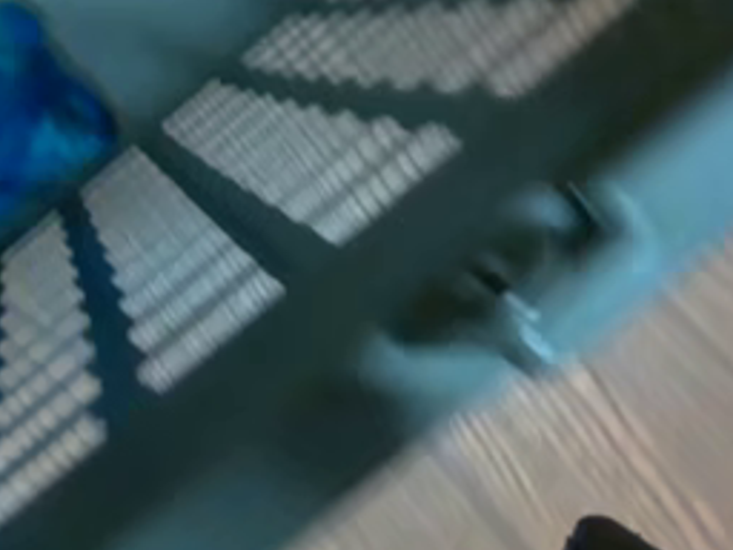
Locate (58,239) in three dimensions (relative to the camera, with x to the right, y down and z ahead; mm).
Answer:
(-94, -11, 275)

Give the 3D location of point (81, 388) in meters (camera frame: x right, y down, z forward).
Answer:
(-0.051, 0.020, 0.161)

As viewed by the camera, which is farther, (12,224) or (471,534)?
(471,534)

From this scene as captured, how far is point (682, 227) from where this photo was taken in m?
0.113

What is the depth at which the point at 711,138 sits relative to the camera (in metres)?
0.112

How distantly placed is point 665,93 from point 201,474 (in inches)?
2.72

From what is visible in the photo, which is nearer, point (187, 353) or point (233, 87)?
point (187, 353)

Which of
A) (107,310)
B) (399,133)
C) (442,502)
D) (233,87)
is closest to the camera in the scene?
(399,133)

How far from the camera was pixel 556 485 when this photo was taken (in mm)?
444

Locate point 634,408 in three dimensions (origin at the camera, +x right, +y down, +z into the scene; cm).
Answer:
(11.6, 5.9, 44.8)

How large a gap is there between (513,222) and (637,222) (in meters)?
0.013

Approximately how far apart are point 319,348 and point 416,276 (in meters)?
0.015

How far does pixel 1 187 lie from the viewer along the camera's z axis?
0.294 m

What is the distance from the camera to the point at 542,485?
1.450ft

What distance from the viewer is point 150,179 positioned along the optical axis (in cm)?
26.4

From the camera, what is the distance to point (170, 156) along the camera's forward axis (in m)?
0.272

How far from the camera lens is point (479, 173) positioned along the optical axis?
13.0 cm

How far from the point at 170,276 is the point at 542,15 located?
0.083 meters

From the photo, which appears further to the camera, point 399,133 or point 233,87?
point 233,87

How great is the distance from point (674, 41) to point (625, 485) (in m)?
0.360

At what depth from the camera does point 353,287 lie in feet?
0.407

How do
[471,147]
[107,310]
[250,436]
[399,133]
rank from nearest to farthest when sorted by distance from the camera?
[250,436], [471,147], [399,133], [107,310]

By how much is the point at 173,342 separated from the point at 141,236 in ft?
0.248
